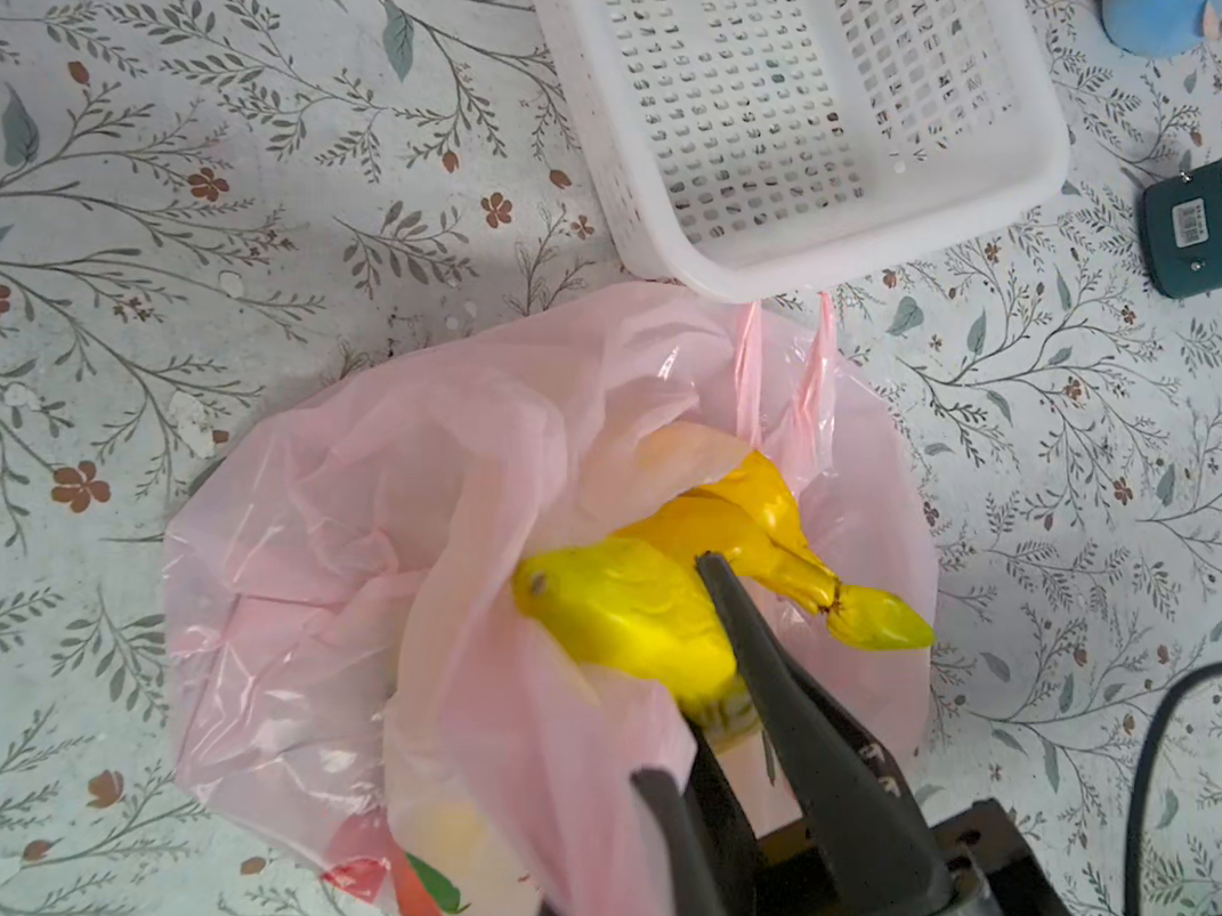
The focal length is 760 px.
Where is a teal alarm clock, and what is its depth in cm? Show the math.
Location: (1202, 216)
Endpoints: (1192, 170), (1221, 288)
Size in the image = sqrt((1221 - 1192)^2 + (288 - 170)^2) = 122 px
Physical size: about 8.4 cm
Depth = focal length * physical size / size in the image = 760 * 8.4 / 122 = 52.3 cm
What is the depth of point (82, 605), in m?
0.288
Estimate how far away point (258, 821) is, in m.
0.289
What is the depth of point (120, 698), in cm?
28.8
